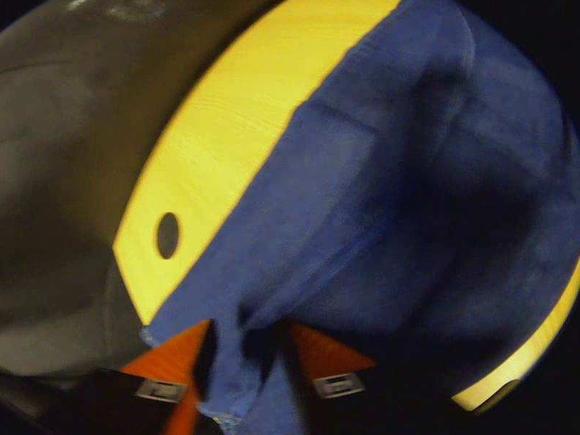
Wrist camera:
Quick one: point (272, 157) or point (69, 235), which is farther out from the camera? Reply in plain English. Point (69, 235) sits farther back.
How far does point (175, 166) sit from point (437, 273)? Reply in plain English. Straight line: 11.0 inches.
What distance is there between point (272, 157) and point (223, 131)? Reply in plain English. Estimated: 3.4 inches.
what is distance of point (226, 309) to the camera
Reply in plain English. Depth: 6.2 inches.
